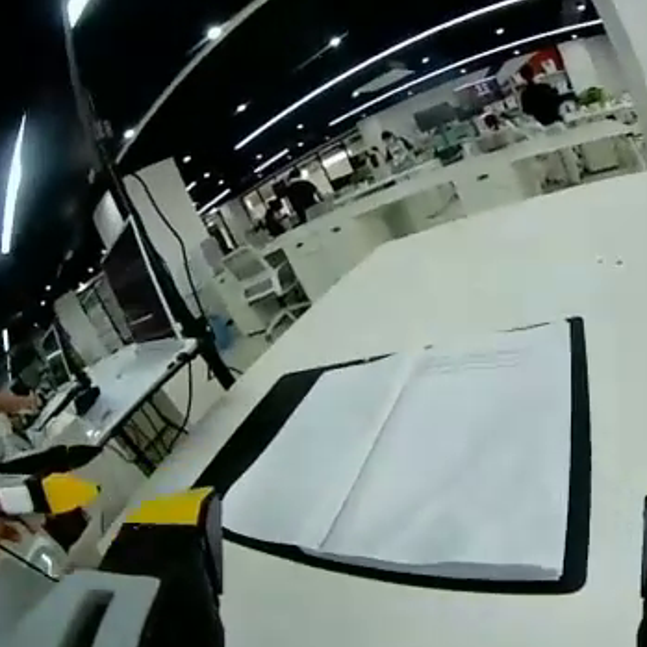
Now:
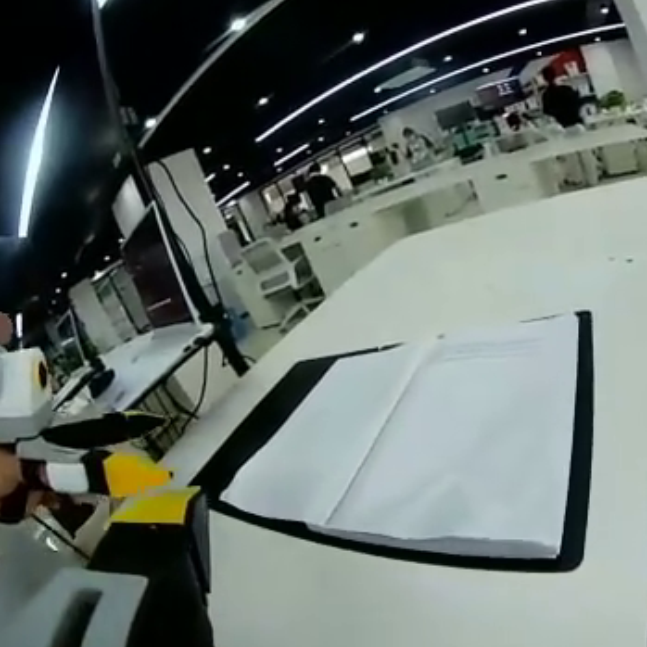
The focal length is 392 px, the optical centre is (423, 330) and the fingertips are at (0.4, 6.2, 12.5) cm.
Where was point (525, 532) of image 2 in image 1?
[526, 555]
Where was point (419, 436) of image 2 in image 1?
[413, 453]
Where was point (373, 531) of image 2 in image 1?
[370, 554]
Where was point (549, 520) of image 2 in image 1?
[549, 540]
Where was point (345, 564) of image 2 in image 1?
[342, 588]
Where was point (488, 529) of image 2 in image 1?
[487, 551]
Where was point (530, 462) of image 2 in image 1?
[528, 480]
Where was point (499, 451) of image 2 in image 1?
[495, 468]
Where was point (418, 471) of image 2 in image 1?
[412, 491]
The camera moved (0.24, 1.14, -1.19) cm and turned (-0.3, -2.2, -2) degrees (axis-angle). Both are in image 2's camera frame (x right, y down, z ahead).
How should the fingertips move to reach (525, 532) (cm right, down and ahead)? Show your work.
In image 1: (526, 555)
Lens distortion: too large to triangulate
Depth by eye ≈ 22.0 cm
Right of the camera ≈ 6.5 cm
Down from the camera ≈ 12.9 cm
From the fingertips = (right, down, depth) − fingertips = (6.5, 12.9, 22.0) − (0.4, 6.2, 12.5) = (6.1, 6.7, 9.5) cm
Between the fingers? no
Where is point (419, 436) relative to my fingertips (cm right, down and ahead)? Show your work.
In image 1: (413, 453)
Lens distortion: too large to triangulate
Depth by eye ≈ 35.8 cm
Right of the camera ≈ -0.3 cm
Down from the camera ≈ 9.9 cm
From the fingertips = (right, down, depth) − fingertips = (-0.3, 9.9, 35.8) − (0.4, 6.2, 12.5) = (-0.7, 3.7, 23.3) cm
Between the fingers? no
